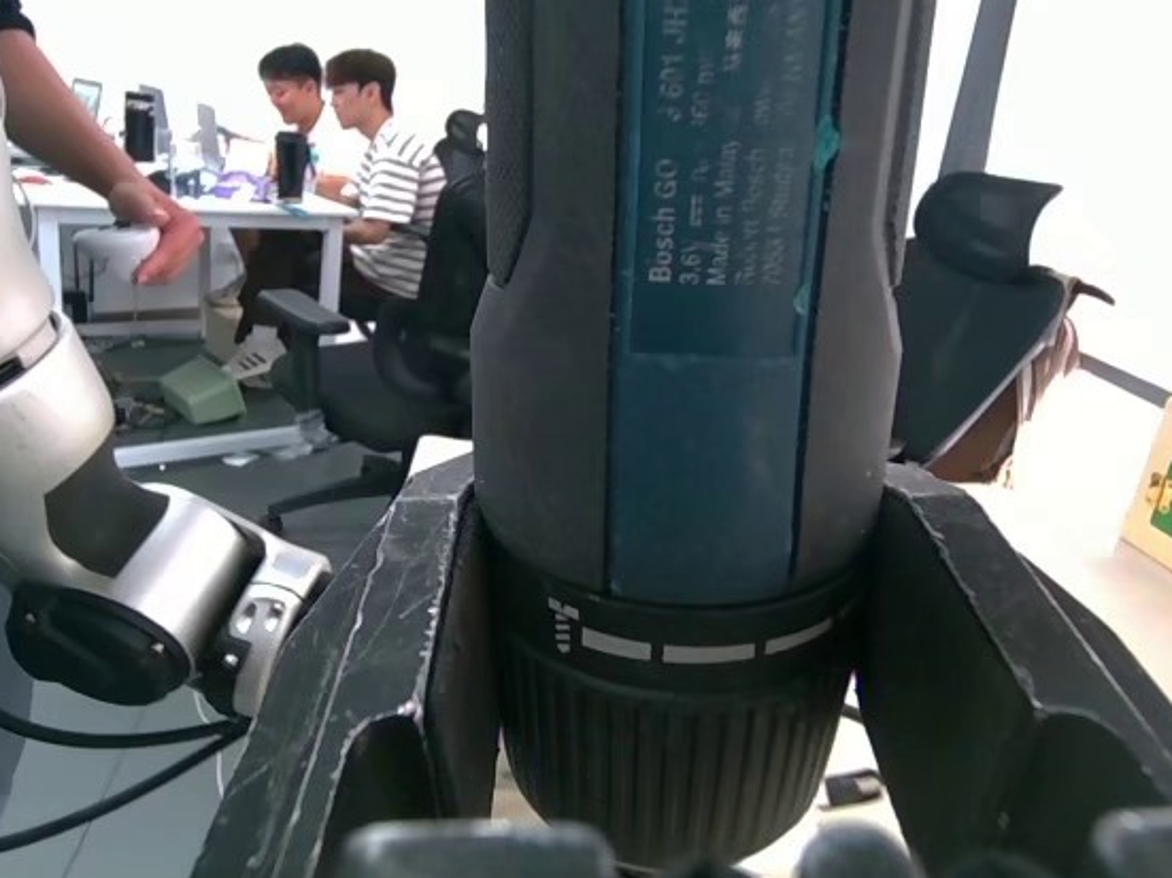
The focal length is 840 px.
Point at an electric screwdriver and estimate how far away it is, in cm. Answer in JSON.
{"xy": [702, 152], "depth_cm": 6.0}
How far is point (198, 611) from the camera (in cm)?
29.8
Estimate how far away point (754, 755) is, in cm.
7.8
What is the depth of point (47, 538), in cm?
28.1
